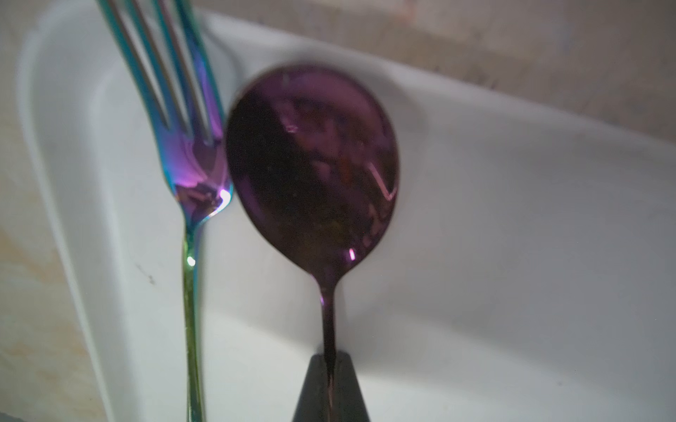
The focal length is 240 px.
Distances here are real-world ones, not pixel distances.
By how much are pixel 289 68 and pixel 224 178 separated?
0.034 m

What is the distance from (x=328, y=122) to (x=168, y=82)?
0.139 feet

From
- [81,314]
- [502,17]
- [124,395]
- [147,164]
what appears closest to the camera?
[502,17]

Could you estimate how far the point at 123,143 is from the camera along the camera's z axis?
0.068 m

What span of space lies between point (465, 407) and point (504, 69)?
0.106m

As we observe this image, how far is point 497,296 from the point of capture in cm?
7.2

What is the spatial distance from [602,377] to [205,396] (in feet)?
0.515

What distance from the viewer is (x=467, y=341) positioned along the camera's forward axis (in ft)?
0.260

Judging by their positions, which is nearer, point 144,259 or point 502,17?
point 502,17

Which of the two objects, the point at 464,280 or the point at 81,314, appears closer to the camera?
the point at 464,280

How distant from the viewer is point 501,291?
7.2 centimetres

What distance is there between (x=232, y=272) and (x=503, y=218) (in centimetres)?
8.5

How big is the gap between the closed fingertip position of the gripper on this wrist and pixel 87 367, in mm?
139

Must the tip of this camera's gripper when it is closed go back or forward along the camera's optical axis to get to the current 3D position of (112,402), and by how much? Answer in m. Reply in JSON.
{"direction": "forward", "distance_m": 0.040}

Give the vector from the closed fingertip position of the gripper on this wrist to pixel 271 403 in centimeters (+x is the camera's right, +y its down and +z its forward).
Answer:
(-3.4, 2.8, 1.2)

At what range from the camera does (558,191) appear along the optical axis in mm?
60

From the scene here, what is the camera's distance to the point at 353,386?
7.4cm

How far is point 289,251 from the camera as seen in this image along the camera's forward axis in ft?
0.238

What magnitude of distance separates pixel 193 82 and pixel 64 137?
0.044m

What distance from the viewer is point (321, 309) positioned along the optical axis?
0.081 meters

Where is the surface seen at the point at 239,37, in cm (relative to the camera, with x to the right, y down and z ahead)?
(-2.3, -4.0, 5.7)

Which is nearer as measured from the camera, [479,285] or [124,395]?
[479,285]

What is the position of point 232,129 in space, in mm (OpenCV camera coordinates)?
(-27, -21, 62)

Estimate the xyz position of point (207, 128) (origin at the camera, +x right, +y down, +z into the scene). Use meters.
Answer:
(-0.035, -0.022, 0.065)

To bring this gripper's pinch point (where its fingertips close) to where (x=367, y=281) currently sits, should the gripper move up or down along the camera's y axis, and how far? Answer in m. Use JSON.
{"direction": "up", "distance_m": 0.031}

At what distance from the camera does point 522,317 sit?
74 millimetres

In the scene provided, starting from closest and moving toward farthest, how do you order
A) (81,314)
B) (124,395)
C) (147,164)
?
(147,164), (81,314), (124,395)
